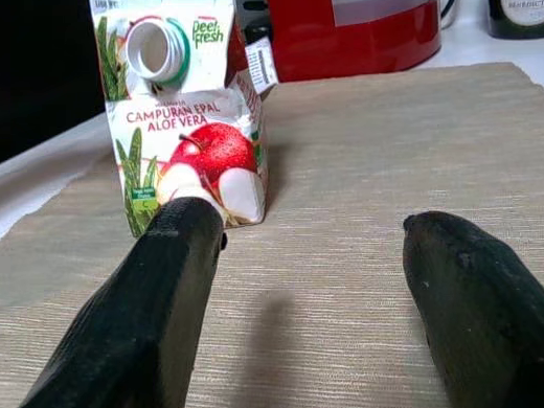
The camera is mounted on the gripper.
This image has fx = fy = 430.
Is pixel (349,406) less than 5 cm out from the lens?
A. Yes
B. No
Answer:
B.
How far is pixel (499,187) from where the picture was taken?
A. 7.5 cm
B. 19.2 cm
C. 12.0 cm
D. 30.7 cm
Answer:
B.
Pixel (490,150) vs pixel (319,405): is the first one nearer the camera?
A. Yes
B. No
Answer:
B.
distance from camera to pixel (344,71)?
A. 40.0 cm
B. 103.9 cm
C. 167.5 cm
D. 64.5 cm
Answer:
A.
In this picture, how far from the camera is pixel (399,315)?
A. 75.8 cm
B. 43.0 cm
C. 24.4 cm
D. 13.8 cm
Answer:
D.
